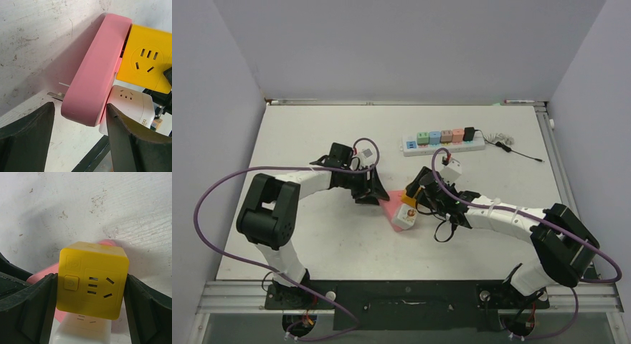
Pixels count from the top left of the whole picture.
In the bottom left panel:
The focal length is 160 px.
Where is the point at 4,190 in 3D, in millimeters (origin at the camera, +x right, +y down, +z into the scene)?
(-181, -150, 353)

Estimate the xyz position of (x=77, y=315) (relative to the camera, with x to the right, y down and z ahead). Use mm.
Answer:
(-10, 66, 177)

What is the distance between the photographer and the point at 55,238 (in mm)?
277

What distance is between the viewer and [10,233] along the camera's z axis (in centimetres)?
35.7

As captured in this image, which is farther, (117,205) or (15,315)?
(117,205)

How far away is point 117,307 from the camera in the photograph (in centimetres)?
13.2

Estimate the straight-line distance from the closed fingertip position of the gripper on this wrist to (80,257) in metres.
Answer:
0.028

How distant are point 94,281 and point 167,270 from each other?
3.95 inches

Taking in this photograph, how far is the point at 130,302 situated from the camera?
117mm

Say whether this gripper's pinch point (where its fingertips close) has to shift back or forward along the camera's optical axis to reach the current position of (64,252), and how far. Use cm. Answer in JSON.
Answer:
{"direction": "back", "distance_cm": 1.8}

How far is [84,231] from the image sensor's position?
0.788 feet

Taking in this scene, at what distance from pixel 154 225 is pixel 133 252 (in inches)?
1.61

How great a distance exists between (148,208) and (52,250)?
17.5cm

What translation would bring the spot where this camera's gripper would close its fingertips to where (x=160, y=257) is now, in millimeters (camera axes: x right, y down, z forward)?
(85, -19, 30)

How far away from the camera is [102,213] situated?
0.717ft

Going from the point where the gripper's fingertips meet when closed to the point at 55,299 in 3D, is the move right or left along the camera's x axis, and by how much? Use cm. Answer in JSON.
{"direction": "left", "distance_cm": 3.1}

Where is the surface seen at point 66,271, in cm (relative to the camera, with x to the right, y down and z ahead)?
(-1.6, 1.1, 13.4)

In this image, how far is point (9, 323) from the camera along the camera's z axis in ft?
0.208

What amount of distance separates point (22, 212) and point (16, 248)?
7.9cm

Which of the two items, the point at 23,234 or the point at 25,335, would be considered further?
the point at 23,234

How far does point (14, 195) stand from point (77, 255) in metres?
0.281

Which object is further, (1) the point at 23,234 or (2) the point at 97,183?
(1) the point at 23,234

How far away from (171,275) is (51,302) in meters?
0.137

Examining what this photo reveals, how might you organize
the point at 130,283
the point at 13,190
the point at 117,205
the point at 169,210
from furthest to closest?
the point at 13,190, the point at 117,205, the point at 169,210, the point at 130,283

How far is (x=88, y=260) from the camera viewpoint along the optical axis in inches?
5.06

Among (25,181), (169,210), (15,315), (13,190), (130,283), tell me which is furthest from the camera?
(13,190)

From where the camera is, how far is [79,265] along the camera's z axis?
0.131 meters
